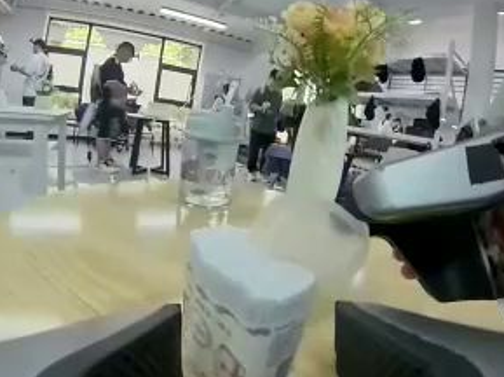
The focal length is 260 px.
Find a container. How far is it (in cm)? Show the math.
Position in the image: (210, 147)
Edges: (183, 154), (234, 161)
Size in pixels = sqrt((234 - 183)^2 + (161 - 154)^2) = 51 px
Real size ≈ 8.2 cm
Depth = focal length * real size / size in pixels = 260 * 8.2 / 51 = 41.8 cm
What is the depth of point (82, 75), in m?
4.61
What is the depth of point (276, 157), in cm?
304.6
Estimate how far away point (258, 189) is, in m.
0.61
